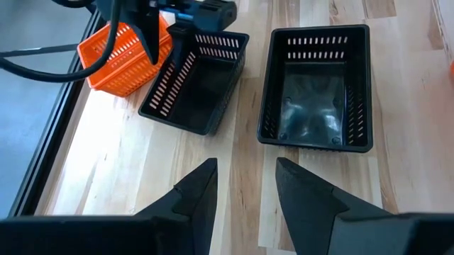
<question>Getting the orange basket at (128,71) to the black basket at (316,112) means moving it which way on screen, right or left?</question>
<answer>right</answer>
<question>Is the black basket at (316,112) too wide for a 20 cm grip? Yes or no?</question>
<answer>no</answer>
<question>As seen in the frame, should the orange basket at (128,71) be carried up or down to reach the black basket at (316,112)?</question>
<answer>down</answer>
